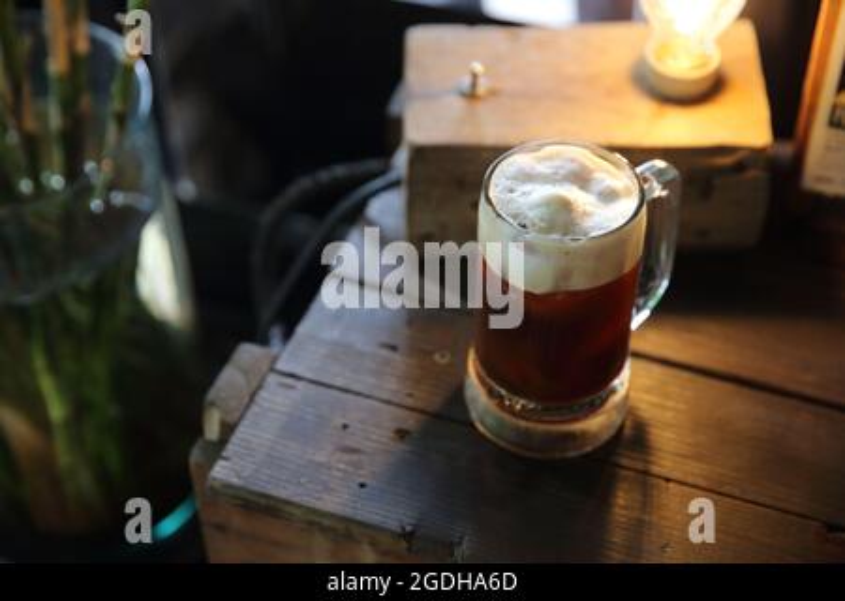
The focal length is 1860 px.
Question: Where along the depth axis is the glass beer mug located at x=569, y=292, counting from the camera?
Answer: 803 millimetres

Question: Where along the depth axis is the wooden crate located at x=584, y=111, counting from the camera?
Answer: 913 millimetres

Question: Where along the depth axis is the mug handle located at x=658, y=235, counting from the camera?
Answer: 863 millimetres

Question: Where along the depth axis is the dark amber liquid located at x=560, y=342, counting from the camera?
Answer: 824 millimetres

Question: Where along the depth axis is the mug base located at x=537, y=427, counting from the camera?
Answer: 862 millimetres

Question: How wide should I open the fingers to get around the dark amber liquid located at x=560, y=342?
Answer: 71 millimetres

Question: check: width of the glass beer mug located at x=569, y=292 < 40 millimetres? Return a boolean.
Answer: false

